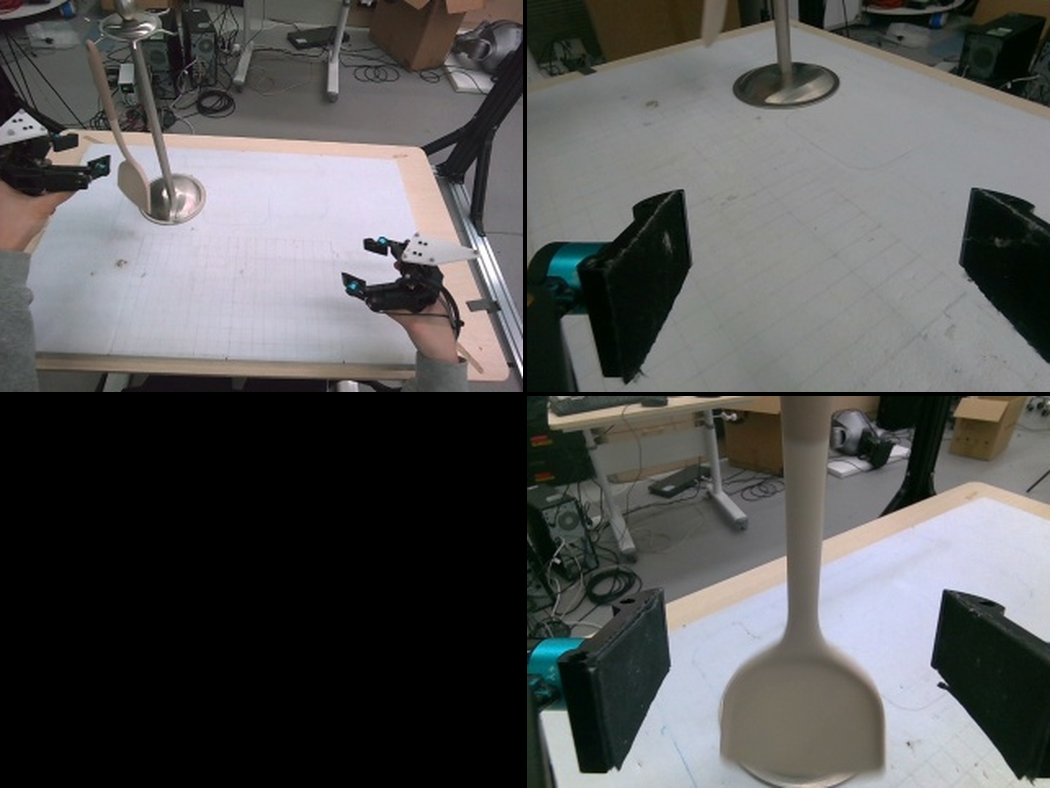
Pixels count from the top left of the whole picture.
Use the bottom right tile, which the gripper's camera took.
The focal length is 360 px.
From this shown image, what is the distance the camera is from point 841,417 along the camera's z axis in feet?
8.19

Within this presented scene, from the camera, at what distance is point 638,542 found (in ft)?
5.71

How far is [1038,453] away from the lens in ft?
8.97

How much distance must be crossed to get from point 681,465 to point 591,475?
0.61 metres

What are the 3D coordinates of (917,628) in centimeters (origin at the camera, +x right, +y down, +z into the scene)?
(14.7, 4.2, 41.8)

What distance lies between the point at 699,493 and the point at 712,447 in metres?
0.39

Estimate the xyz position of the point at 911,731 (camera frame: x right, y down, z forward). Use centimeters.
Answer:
(10.9, 12.4, 32.2)

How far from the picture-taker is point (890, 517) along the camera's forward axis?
63.6 centimetres

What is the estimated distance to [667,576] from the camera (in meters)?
1.53

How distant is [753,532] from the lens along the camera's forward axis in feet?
5.93

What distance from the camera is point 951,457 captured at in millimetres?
2702

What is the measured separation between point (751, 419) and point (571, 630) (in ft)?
5.41

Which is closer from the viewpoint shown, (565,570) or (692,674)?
(692,674)

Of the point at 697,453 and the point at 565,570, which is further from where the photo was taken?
the point at 697,453

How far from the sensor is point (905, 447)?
109.02 inches

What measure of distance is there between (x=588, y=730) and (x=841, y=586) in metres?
0.43

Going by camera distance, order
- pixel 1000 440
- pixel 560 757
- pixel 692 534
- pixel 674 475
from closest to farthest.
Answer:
1. pixel 560 757
2. pixel 692 534
3. pixel 674 475
4. pixel 1000 440
